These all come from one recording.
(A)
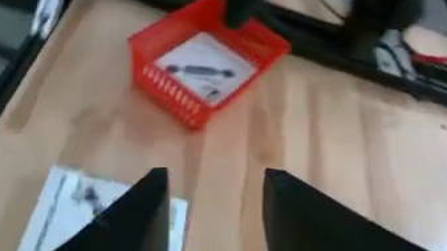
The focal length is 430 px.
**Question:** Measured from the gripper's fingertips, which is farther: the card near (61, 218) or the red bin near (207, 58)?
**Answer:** red bin

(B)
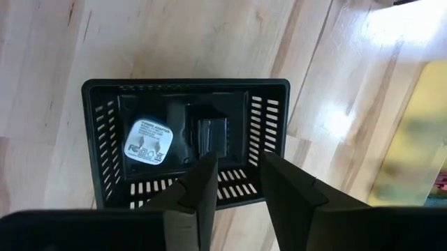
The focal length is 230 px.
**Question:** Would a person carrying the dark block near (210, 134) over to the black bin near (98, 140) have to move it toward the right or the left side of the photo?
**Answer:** left

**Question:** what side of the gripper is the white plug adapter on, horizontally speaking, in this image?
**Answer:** left

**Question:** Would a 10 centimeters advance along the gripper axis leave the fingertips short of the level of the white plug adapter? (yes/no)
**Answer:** No

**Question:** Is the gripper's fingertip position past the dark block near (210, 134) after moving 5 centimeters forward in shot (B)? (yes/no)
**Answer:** No

